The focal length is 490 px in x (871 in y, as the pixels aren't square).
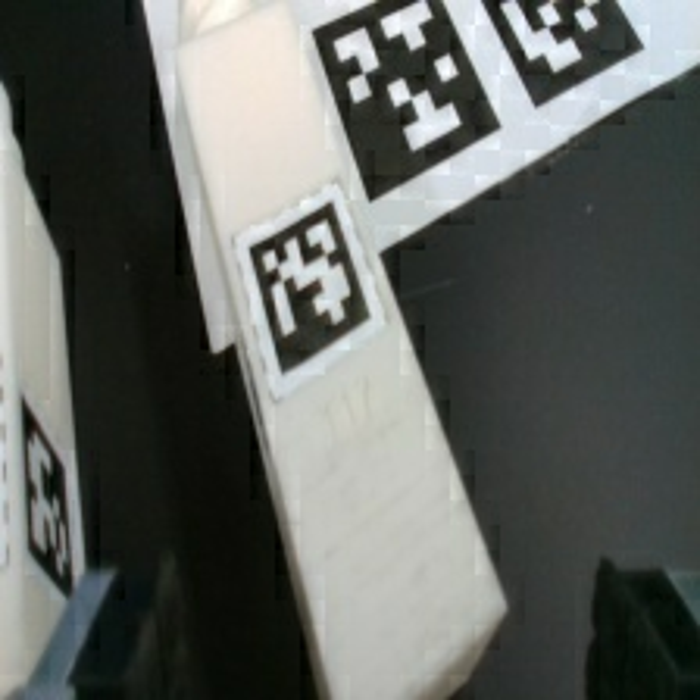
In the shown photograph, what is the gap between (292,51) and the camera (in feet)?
0.410

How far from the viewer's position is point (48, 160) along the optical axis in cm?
15.1

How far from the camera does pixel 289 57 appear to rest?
0.124m

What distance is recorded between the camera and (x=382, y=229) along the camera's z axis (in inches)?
5.78

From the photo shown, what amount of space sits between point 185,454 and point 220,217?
0.036 meters

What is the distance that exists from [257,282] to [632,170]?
12.4 cm

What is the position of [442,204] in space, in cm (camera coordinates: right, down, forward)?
(2.7, -2.4, 15.1)

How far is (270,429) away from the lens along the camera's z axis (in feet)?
0.303

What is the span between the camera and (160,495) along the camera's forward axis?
11.9cm

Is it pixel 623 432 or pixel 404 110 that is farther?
pixel 404 110

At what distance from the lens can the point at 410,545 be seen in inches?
3.38

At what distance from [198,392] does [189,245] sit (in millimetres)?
28

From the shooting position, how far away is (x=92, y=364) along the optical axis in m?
0.129

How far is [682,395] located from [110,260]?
0.520 feet

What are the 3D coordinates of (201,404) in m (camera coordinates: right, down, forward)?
(-0.039, 0.009, 0.127)

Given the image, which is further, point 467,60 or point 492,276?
point 467,60

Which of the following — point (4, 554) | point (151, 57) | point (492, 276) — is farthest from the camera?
point (151, 57)

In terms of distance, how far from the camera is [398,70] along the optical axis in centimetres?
16.9

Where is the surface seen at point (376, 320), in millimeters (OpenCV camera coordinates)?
(4, -3, 101)

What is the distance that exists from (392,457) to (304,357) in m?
0.021

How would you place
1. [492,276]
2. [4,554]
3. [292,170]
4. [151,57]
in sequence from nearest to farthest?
[4,554]
[292,170]
[492,276]
[151,57]

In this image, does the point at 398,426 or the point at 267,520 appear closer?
the point at 398,426
